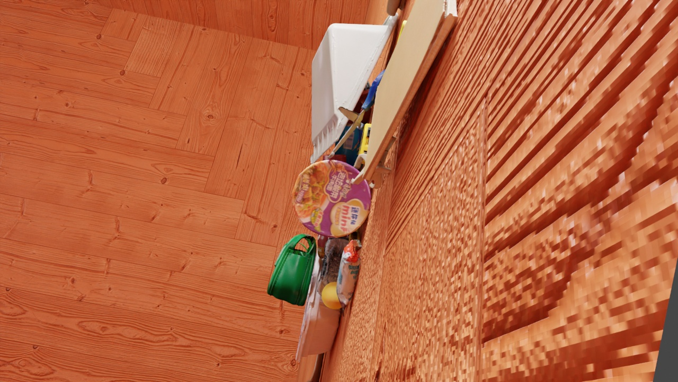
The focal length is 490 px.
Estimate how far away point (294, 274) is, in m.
0.802
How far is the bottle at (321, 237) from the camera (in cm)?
82.3
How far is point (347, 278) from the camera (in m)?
0.656
